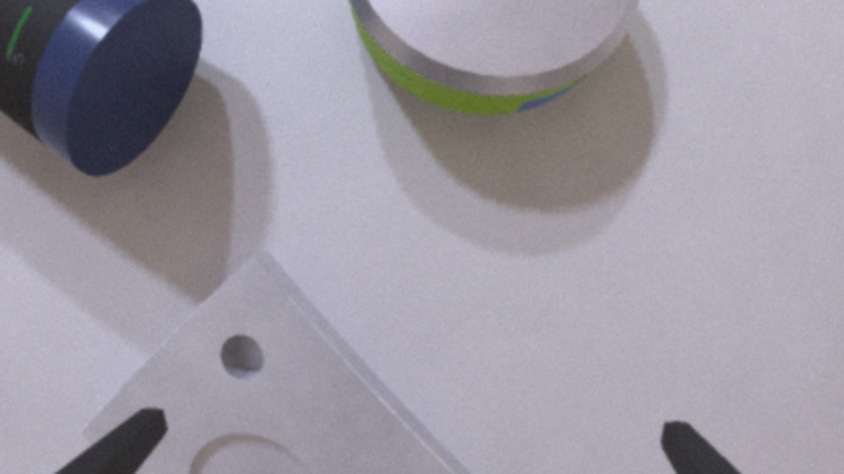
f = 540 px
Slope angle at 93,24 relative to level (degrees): 17
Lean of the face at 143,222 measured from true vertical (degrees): 90
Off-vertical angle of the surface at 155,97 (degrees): 0
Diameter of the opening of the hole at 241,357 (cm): 1.4
